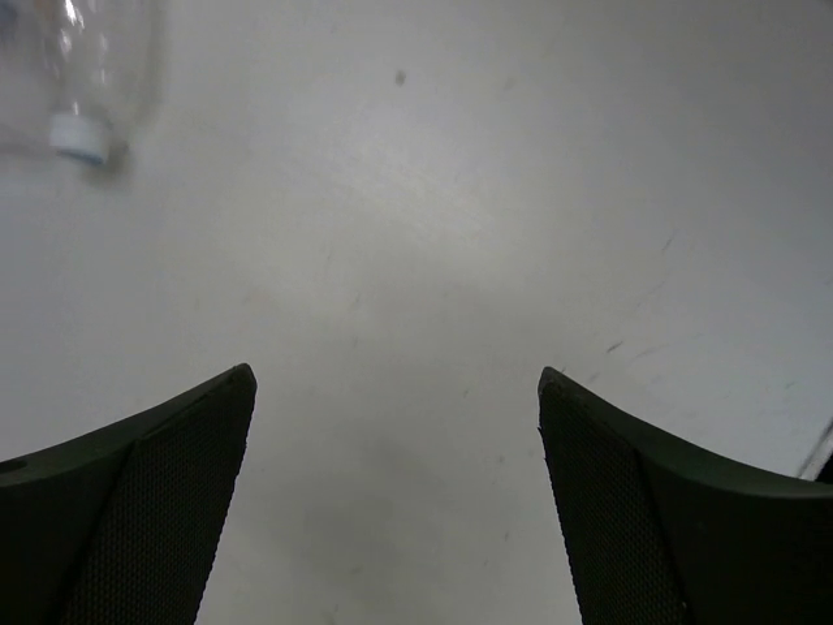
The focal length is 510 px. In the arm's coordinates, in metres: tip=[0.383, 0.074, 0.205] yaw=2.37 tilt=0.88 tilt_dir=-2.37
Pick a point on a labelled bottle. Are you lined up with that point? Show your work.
Labelled bottle: at (102, 35)
Going straight down, the gripper lands at: (397, 341)
Gap right in the picture ≈ -0.196 m
Gap up in the picture ≈ 0.200 m
Picture right, in the arm's axes = (cos(yaw), sin(yaw)) = (cos(2.37), sin(2.37)) = (-0.717, 0.697)
Picture up, in the arm's axes = (-sin(yaw), cos(yaw)) = (-0.697, -0.717)
Move = gap right * picture right + gap up * picture up = -0.196 * (-0.717, 0.697) + 0.200 * (-0.697, -0.717) = (0.001, -0.280) m
Target = tip + move = (0.383, 0.074) + (0.001, -0.280) = (0.384, -0.206) m
Length of the move = sqrt(0.001^2 + (-0.280)^2) = 0.280 m
Lined up (within 0.02 m)? 0.280 >= 0.02, so no
